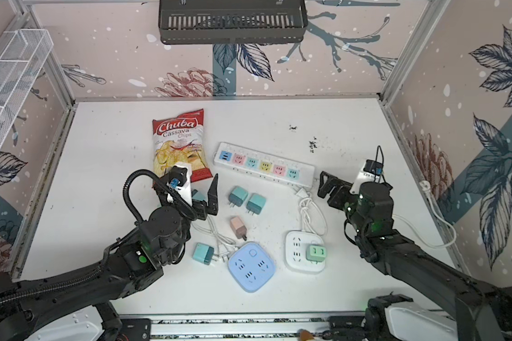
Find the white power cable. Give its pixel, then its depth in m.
(426, 184), 1.020 m
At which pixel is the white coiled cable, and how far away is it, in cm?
(224, 244), 85.8 cm
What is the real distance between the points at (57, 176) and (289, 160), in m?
0.725
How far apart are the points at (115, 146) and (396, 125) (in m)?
0.999
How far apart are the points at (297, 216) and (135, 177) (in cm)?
55.7
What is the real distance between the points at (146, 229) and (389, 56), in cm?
101.1
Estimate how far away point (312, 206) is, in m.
0.946
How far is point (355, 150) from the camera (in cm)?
108.7
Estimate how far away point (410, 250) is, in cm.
60.8
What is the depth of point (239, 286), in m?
0.813
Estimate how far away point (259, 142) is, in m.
1.097
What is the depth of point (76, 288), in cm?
50.1
